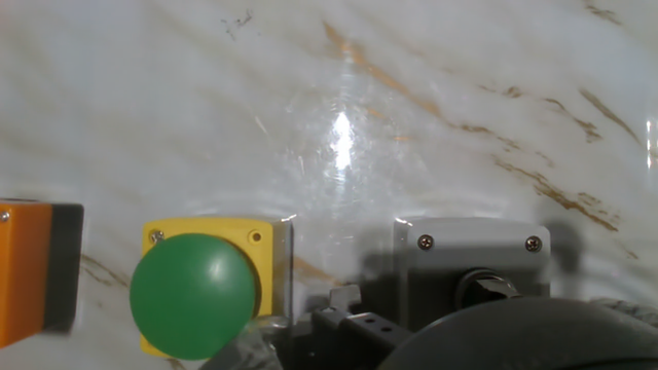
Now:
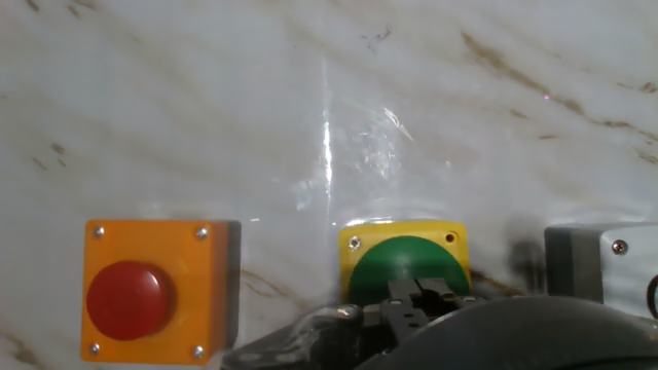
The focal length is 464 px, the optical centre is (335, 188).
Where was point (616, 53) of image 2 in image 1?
[480, 54]
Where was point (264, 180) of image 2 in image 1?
[110, 164]
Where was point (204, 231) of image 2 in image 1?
[7, 215]
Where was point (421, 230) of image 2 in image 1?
[223, 227]
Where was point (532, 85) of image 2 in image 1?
[390, 83]
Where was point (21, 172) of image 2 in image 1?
out of view
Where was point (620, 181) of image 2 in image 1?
[472, 188]
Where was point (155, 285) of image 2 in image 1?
out of view
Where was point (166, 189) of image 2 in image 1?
[11, 167]
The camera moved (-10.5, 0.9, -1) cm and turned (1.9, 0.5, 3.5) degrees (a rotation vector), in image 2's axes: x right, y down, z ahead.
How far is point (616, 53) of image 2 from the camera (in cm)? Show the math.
In image 1: (480, 54)
Lens distortion: small
Corrected for the turn = (480, 54) rotated by (-1.9, -0.5, -3.5) degrees = (466, 62)
Disparity in x = 466 - 616 = -150 px
Pixels from centre = 466 - 335 = 131 px
Depth = (focal length * move right - pixels from centre * move ahead) / disparity = (464 * (-10.5) - 131 * (-1)) / (-150) = (-4872 - (-131)) / (-150) = -4741 / (-150) = 31.6 cm
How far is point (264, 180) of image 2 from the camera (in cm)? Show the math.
In image 1: (110, 164)
Lens distortion: small
Corrected for the turn = (110, 164) rotated by (-1.9, -0.5, -3.5) degrees = (105, 193)
Disparity in x = 105 - 264 = -159 px
Pixels from centre = 105 - 335 = -230 px
Depth = (focal length * move right - pixels from centre * move ahead) / disparity = (464 * (-10.5) - (-230) * (-1)) / (-159) = (-4872 - 230) / (-159) = -5102 / (-159) = 32.1 cm
